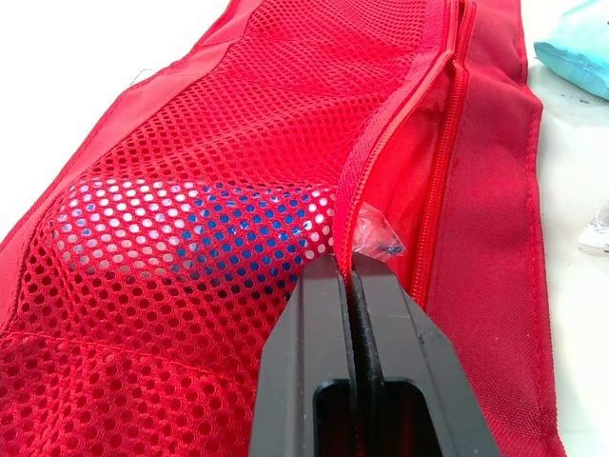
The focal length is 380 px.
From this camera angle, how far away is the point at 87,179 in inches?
4.64

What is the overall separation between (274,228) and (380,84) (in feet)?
0.286

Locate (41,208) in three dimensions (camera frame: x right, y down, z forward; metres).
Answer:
(-0.087, -0.006, 0.122)

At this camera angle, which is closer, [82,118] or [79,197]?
[79,197]

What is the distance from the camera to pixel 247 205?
109 millimetres

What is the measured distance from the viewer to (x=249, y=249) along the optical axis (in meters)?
0.103

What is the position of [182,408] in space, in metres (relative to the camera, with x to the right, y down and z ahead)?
(-0.028, 0.042, 0.086)

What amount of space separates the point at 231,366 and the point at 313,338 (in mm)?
40

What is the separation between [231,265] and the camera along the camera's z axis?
0.103 metres

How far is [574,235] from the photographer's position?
12.2cm

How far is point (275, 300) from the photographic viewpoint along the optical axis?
0.335 ft

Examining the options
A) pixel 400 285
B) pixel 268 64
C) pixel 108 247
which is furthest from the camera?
pixel 268 64

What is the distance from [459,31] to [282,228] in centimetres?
13.4

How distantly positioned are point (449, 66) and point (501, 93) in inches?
1.00

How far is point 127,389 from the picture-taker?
91 millimetres

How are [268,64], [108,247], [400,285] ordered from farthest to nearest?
[268,64] → [108,247] → [400,285]

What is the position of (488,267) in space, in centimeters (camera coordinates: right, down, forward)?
(5.8, 1.2, 11.7)

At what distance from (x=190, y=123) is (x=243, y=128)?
0.068 feet

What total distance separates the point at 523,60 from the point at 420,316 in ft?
0.554

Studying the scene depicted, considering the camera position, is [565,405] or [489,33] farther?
[489,33]

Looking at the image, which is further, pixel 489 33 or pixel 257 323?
pixel 489 33

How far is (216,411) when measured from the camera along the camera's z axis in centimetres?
8.5

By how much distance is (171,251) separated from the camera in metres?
0.102
